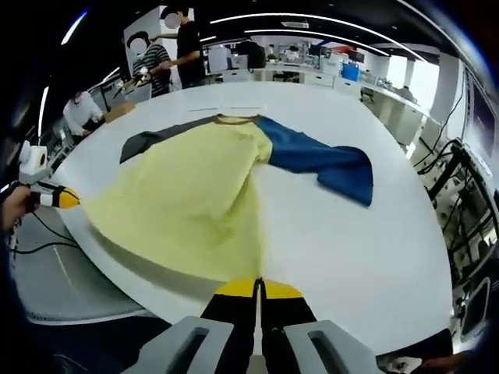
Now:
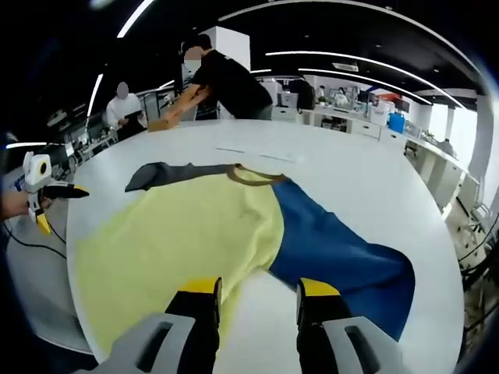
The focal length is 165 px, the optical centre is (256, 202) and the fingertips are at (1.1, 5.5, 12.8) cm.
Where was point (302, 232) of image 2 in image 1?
[284, 142]
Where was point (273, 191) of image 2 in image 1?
[255, 124]
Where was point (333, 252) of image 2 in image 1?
[308, 150]
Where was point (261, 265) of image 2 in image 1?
[261, 160]
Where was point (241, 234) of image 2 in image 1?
[241, 149]
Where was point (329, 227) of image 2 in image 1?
[301, 139]
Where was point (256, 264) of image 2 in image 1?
[257, 160]
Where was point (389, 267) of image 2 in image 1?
[350, 155]
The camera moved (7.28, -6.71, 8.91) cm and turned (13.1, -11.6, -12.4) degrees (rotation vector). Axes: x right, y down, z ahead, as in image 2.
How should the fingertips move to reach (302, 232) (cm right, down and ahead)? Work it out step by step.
Same point in image 1: (284, 142)
Lens distortion: too large to triangulate
Estimated depth ≈ 21.7 cm
Right of the camera ≈ 6.4 cm
Down from the camera ≈ 4.2 cm
Offset = (right, down, depth) − fingertips = (6.4, 4.2, 21.7) − (1.1, 5.5, 12.8) = (5.3, -1.3, 8.9) cm
If I closed now, would that point be between the fingertips? no
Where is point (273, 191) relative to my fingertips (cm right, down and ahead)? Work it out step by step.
Same point in image 1: (255, 124)
Lens distortion: small
With the camera's turn undone = (255, 124) rotated by (-13.1, 11.6, 12.4) degrees = (300, 170)
Disparity in x = 300 − 273 = 27 px
Pixels from centre = 300 − 256 = 44 px
Depth = (focal length × move right − pixels from centre × move ahead) ÷ disparity = (165 × 7.28 − 44 × 8.91) ÷ 27 = (1201.2 − 392.04) ÷ 27 = 809.16 ÷ 27 = 30.0 cm
Right of the camera = (x − centre x) × depth ÷ focal length = (273 − 256) × 30.0 ÷ 165 = 3.1 cm
Down from the camera = (y − centre y) × depth ÷ focal length = (191 − 202) × 30.0 ÷ 165 = -2.0 cm
Offset = (right, down, depth) − fingertips = (3.1, -2.0, 30.0) − (1.1, 5.5, 12.8) = (2.0, -7.5, 17.2) cm
If I closed now, would that point be between the fingertips? no
